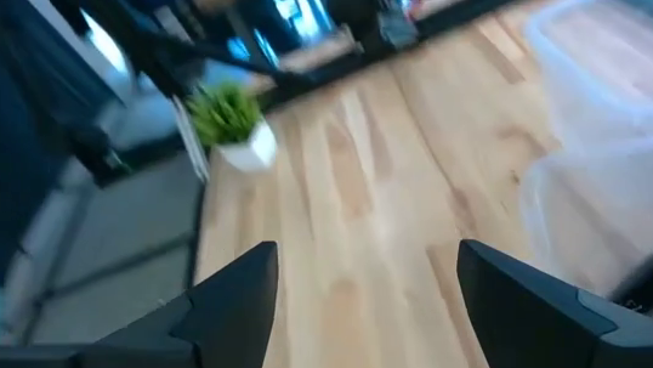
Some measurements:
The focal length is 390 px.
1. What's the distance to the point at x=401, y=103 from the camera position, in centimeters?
Approximately 64.7 cm.
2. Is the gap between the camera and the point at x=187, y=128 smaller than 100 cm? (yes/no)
Yes.
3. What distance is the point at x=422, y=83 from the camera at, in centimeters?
Approximately 65.6 cm.
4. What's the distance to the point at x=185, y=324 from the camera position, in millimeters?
Approximately 64 mm.
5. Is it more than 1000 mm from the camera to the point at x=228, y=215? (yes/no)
No.
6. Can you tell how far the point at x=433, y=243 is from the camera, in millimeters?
Approximately 454 mm.
